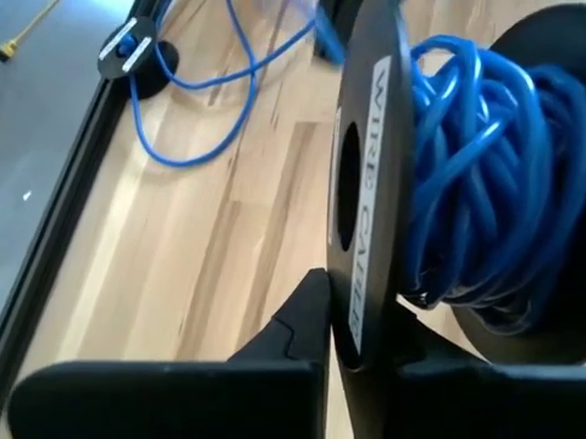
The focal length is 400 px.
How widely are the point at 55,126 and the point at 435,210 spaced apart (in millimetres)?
2223

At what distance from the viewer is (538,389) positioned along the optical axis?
34 millimetres

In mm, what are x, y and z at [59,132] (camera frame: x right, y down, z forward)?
(-1119, -418, 1869)

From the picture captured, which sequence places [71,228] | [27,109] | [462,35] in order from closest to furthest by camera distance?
[462,35] < [71,228] < [27,109]

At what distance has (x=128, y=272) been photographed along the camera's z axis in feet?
1.020

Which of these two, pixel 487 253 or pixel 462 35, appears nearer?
pixel 487 253

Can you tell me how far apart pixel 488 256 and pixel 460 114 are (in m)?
0.029

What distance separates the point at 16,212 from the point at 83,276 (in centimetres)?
178.7

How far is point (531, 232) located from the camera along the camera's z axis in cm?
7.6

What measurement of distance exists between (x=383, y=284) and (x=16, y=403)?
4.8 cm

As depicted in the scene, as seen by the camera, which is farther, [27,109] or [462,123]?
[27,109]

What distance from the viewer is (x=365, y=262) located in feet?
0.231

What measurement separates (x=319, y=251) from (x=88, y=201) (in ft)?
0.745

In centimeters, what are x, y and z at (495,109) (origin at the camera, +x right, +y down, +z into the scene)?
(4.0, -2.2, 7.9)

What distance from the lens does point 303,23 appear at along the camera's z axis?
0.340m

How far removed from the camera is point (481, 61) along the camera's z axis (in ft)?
0.273

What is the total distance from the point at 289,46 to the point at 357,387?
30.8cm

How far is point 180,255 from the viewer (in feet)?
0.982

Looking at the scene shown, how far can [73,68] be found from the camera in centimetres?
204.2

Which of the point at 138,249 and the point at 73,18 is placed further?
the point at 73,18

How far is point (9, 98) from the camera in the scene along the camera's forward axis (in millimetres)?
2145

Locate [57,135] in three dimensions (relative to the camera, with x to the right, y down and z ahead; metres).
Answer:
(-1.122, -0.399, 1.864)

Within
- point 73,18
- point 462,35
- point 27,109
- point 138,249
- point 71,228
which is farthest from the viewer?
point 73,18
